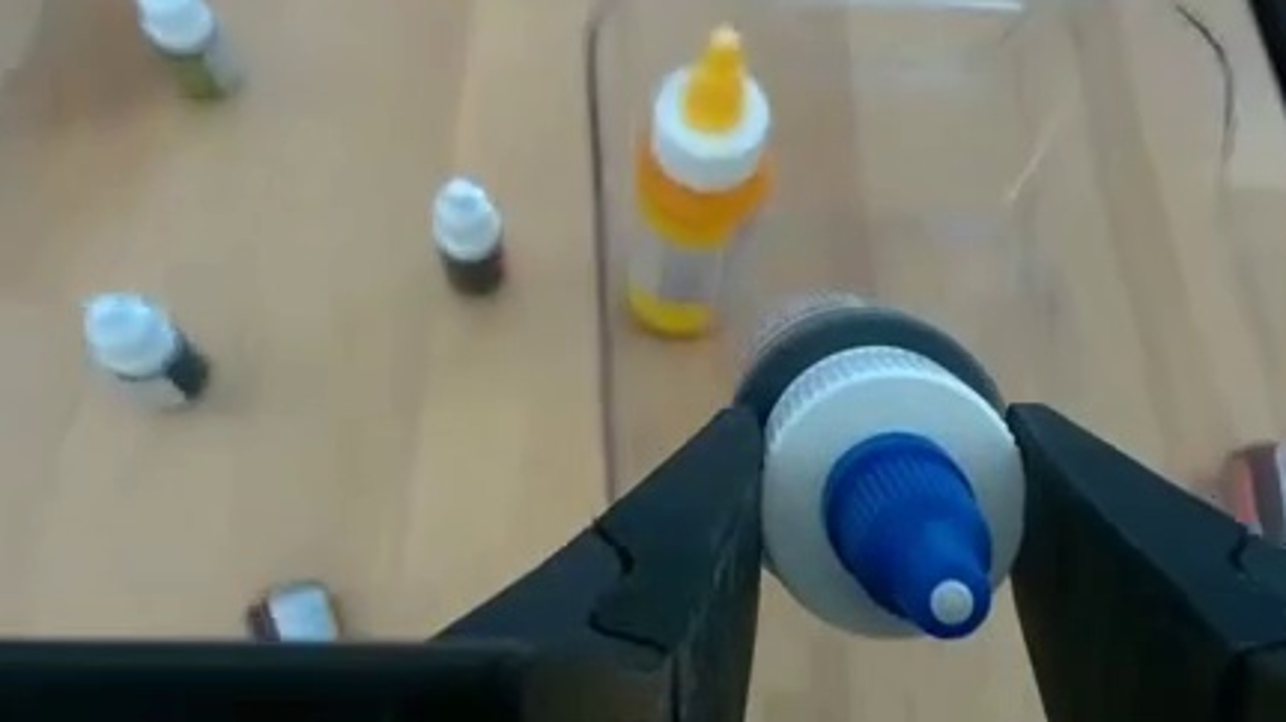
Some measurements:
[request] Would you mind estimating how wide the orange-tipped bottle @ 702,156 is in centimeters? Just the number.
[reply] 3.3
[request] Camera-to-tiny white-capped bottle @ 144,350 range in centimeters? Just the number.
[reply] 24.6
[request] Find the true width of the tiny white-capped bottle @ 144,350. Use centimeters. Just the number.
[reply] 2.0
[request] Can you tell how far the orange-tipped bottle @ 702,156 is from the camera in centimeters? Just the number.
[reply] 22.4
[request] How far would I have to move to get from the orange-tipped bottle @ 702,156 to the tiny white-capped bottle @ 144,350 in a straight line in centimeters? Just the number.
[reply] 15.4
